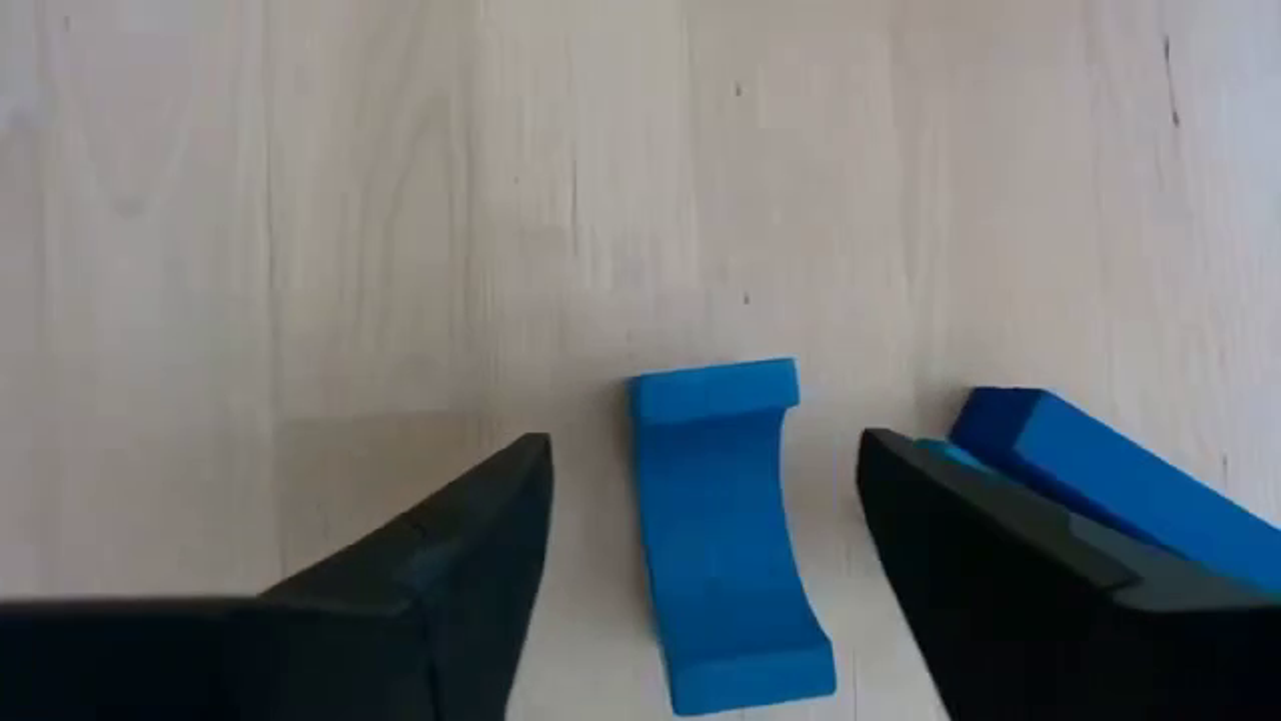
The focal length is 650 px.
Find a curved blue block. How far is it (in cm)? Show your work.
Pixel: (725, 529)
Edge pixels: (643, 547), (788, 529)
Size in the image = √((788 − 643)² + (547 − 529)²) = 146 px
Actual size ≈ 3.0 cm
Distance = focal length × actual size ÷ size in the image = 650 × 3.0 ÷ 146 = 13.4 cm
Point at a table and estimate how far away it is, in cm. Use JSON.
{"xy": [303, 223], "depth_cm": 14.0}
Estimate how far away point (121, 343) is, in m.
0.136
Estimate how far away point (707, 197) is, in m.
0.145
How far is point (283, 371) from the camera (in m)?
0.138
